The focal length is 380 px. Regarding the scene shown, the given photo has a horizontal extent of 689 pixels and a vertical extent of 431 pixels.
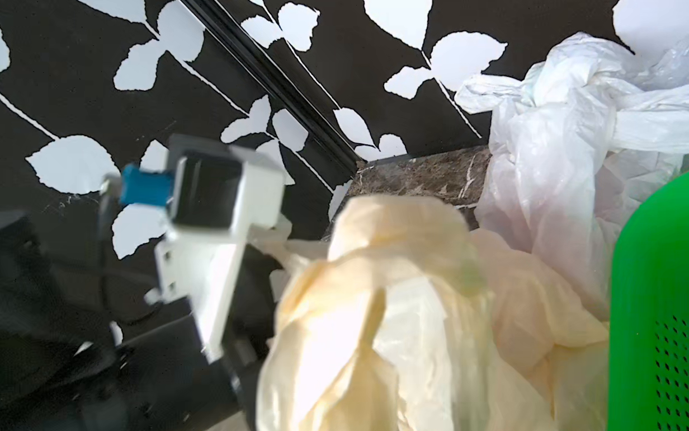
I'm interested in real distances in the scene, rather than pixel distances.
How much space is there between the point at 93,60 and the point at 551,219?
623 millimetres

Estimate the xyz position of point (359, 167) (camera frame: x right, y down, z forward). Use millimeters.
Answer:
(34, -92, 784)

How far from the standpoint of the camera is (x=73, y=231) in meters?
0.545

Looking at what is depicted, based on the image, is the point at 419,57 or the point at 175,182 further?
the point at 419,57

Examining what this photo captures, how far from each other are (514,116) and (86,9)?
0.595 meters

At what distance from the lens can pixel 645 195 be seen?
0.235 metres

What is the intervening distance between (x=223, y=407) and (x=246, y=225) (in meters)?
0.088

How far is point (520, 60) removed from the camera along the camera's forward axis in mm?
438

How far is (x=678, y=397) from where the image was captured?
187 millimetres

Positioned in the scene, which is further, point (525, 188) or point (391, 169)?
point (391, 169)

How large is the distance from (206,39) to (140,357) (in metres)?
0.590

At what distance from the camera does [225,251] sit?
0.569ft

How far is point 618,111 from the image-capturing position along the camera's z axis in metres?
0.247

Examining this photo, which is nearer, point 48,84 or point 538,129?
point 538,129

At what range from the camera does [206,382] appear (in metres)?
0.184

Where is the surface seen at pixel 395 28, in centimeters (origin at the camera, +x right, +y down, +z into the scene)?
(6.8, -22.7, 49.4)

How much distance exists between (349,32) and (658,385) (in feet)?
1.666

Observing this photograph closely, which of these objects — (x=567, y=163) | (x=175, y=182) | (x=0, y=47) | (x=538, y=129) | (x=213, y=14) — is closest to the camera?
(x=175, y=182)

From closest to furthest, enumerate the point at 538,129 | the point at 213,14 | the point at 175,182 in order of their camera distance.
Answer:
the point at 175,182, the point at 538,129, the point at 213,14

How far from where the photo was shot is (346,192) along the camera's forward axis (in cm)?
78.7

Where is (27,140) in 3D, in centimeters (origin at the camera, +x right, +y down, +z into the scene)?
(-41.3, -9.0, 52.1)

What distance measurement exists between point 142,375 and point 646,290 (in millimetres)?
265

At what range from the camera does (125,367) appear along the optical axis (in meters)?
0.181
